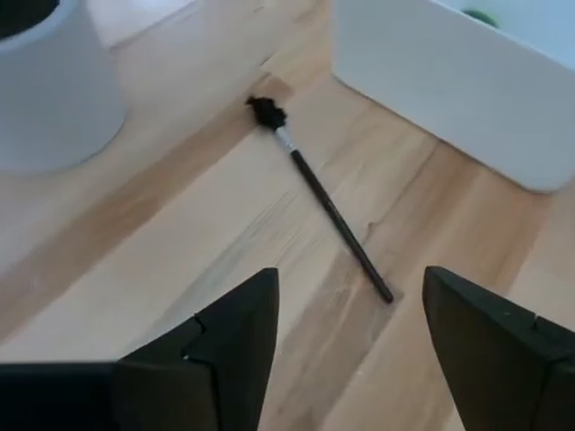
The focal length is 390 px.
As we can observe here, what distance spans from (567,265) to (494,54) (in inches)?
4.76

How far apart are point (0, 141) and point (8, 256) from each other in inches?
2.25

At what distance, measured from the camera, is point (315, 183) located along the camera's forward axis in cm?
22.3

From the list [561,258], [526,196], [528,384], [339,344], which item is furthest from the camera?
[526,196]

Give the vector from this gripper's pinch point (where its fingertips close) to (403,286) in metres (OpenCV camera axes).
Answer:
(0.039, 0.016, 0.086)

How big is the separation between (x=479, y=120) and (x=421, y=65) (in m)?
0.046

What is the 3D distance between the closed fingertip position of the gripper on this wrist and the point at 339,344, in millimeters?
82

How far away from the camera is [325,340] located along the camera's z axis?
18.0 centimetres

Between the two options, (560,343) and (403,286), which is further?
(403,286)

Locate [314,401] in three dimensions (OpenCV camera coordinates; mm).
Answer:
(12, 81, 166)

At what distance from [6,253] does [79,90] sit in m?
0.089

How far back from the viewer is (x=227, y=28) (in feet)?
1.006

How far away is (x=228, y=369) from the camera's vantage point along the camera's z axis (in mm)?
64

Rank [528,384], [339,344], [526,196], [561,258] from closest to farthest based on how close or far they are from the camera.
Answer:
[528,384]
[339,344]
[561,258]
[526,196]

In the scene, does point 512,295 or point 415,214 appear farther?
point 415,214

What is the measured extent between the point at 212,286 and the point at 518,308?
146 mm

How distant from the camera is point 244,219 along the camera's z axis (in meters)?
0.214

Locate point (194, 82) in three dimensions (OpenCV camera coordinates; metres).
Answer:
(-0.063, -0.091, 0.273)

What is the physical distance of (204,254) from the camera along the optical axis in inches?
8.00

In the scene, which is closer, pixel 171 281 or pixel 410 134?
pixel 171 281

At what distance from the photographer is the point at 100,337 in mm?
181

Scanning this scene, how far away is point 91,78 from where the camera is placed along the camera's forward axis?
21.3cm

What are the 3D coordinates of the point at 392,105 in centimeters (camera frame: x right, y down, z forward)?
(7.0, -7.3, 25.2)

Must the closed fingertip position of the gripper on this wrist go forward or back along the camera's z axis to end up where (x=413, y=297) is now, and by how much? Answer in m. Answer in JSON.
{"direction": "forward", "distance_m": 0.083}

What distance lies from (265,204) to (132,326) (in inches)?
3.53

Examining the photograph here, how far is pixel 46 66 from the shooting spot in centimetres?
18.7

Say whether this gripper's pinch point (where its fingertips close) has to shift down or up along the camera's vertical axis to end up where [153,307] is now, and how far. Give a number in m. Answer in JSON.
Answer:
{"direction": "down", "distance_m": 0.023}
